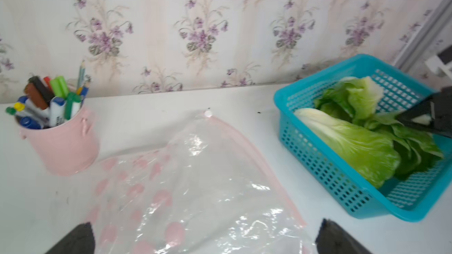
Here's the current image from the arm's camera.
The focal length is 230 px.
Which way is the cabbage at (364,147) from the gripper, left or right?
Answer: right
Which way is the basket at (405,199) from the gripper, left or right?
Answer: right
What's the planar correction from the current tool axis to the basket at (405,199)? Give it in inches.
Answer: right 12.0 inches and down 7.5 inches
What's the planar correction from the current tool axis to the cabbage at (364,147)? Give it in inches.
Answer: right 10.3 inches and down 5.7 inches
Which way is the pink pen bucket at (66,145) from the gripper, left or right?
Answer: left
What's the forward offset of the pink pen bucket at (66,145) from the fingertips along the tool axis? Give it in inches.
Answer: 8.8 inches
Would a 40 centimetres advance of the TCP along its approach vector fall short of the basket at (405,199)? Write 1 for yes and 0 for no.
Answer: 0
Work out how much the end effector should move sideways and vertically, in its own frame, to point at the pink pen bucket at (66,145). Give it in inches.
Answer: left 8.4 inches and down 4.8 inches
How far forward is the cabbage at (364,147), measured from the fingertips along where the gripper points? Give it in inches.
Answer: 9.7 inches
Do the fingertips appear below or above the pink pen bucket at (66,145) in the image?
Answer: below
